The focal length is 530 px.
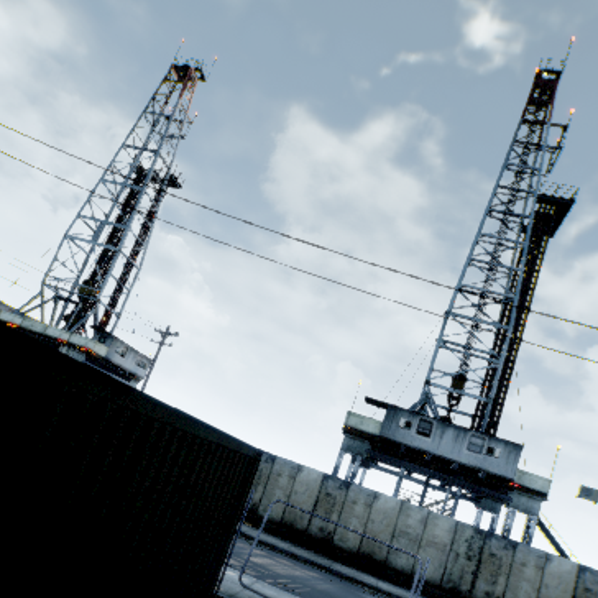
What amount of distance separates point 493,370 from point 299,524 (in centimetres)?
1664

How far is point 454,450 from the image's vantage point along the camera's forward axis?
26.5 m

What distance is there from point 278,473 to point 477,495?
56.6 ft

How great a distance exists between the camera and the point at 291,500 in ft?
76.7

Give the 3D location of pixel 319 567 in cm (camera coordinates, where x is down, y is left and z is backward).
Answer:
(1061, -80, -1939)

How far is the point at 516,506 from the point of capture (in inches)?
1037

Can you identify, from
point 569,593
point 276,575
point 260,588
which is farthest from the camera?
point 569,593

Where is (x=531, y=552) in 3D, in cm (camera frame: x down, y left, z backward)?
(1077, -970, -2119)

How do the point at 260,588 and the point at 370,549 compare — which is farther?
the point at 370,549

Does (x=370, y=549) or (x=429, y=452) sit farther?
(x=429, y=452)

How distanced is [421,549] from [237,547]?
8889 millimetres

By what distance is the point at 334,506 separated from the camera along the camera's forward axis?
2300cm

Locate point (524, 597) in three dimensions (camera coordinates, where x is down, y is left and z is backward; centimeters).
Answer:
(1238, -926, -2058)

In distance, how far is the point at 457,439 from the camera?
26.7m

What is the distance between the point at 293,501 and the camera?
23.3 meters

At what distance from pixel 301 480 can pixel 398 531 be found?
15.8 feet

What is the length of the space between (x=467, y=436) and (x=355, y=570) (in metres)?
9.51

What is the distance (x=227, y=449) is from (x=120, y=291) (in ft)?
145

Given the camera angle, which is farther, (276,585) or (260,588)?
(276,585)

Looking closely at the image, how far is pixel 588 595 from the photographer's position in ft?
66.6

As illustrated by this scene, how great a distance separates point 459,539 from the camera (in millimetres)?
21755

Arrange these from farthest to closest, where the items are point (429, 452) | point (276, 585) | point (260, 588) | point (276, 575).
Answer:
point (429, 452) → point (276, 575) → point (276, 585) → point (260, 588)

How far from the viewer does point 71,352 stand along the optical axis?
3785 centimetres
